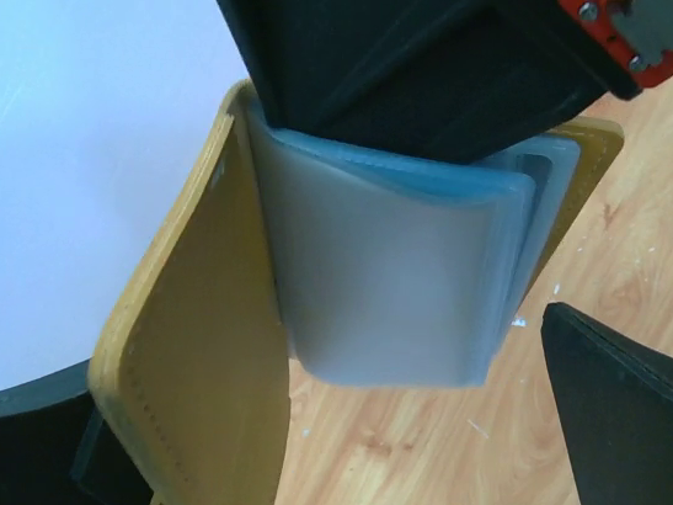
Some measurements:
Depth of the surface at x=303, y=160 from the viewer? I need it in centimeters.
10.8 centimeters

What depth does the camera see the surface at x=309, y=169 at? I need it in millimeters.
109 millimeters

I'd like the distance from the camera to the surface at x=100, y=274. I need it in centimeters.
70.5 centimeters

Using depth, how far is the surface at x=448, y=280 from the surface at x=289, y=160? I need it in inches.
1.8 inches

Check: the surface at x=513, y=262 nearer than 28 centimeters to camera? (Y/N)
Y

